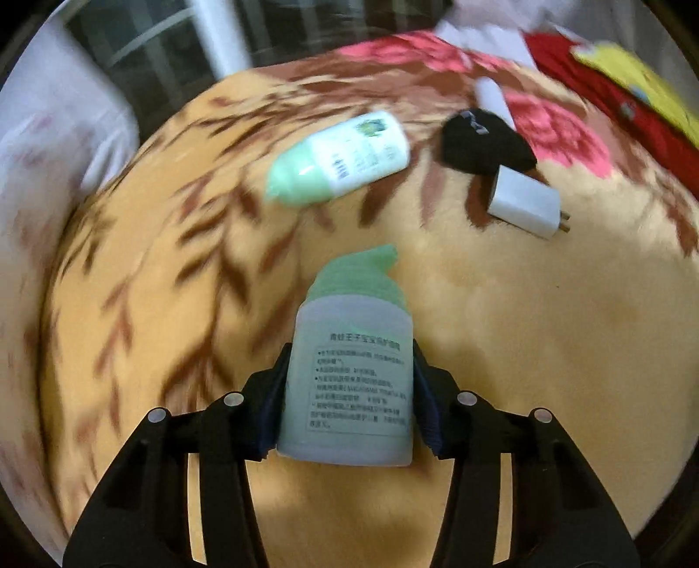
Along the camera's viewing axis, the spot at pixel (418,219) is 17cm out.
From the lens, the spot at pixel (275,298) is about 15cm away.
Depth-wise, of the spot at pixel (215,405) and the spot at pixel (365,199), the nearer is the spot at pixel (215,405).
From the look of it, the spot at pixel (329,231) is 17cm from the camera.
From the lens, the spot at pixel (274,142) is about 23cm away.
The distance from the camera to the spot at pixel (570,235) is 15cm.
Between the spot at pixel (275,298) and the spot at pixel (274,142), the distance is 17cm.
